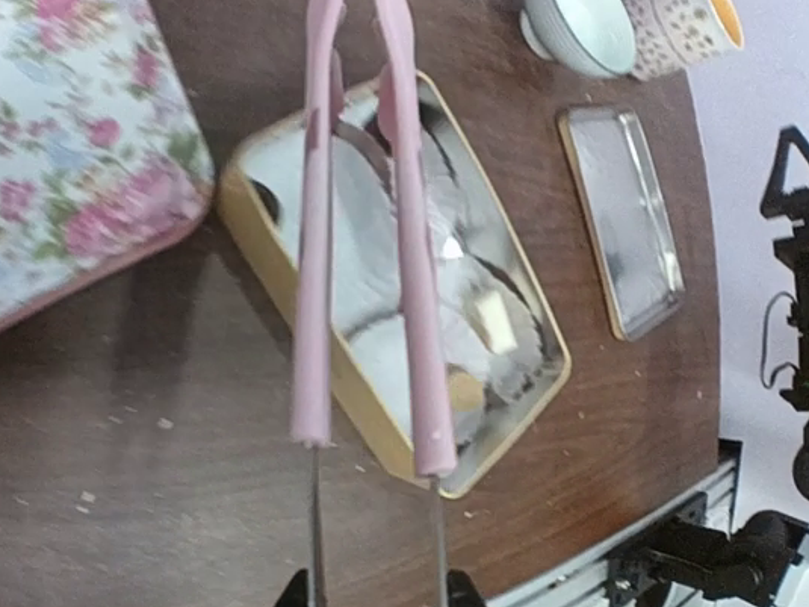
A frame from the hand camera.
Should the camera pan left to bring the flowered tray at x=14, y=149 to the centre of the shot? Yes
The flowered tray at x=14, y=149 lands on which side, right or left, if the image is flipped top-to-bottom? Left
